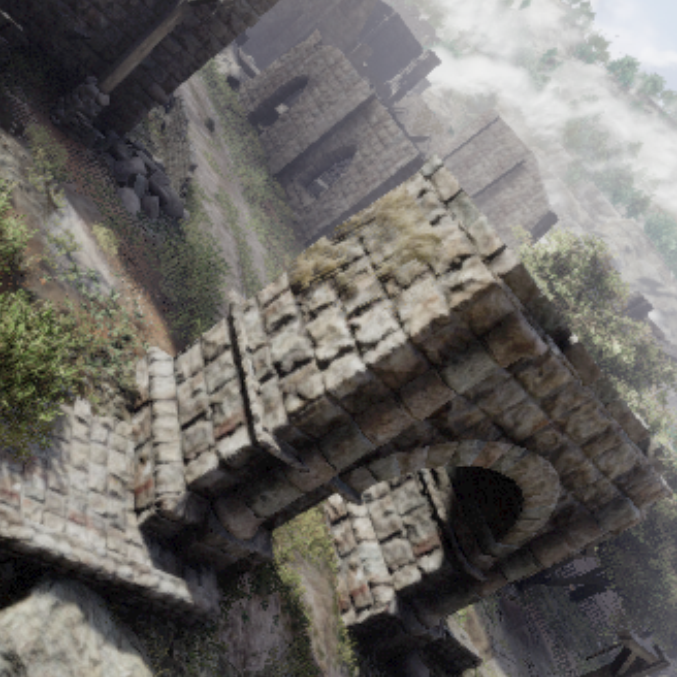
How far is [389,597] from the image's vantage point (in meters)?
12.9

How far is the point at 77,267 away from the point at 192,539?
4.92m

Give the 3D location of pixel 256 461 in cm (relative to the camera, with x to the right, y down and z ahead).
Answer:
(-116, 166, 908)

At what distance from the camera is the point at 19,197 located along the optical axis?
10.4 m

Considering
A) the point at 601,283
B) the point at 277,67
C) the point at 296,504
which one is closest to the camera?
the point at 296,504

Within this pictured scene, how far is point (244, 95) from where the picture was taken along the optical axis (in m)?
35.2

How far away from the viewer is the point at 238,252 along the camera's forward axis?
19.0 m

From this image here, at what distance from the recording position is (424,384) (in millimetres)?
8640

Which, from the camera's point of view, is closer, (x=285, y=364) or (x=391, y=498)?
(x=285, y=364)

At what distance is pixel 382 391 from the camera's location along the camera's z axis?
342 inches

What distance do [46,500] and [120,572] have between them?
1300 mm

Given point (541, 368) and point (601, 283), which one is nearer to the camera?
point (541, 368)

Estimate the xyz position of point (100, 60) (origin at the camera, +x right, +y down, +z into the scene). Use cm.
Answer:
(-573, -668, 1483)

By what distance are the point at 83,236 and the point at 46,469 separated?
515 centimetres

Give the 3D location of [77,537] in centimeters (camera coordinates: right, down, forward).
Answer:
(-325, 246, 798)

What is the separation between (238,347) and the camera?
9.86 meters

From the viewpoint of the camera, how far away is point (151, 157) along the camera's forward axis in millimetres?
16565

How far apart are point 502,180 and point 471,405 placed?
4277 cm

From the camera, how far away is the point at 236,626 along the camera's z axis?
10317mm

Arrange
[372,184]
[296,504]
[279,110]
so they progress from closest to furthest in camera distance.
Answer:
[296,504] → [372,184] → [279,110]

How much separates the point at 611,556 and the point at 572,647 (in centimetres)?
800

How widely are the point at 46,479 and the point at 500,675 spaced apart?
16.1 metres

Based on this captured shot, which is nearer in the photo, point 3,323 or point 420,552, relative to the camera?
point 3,323
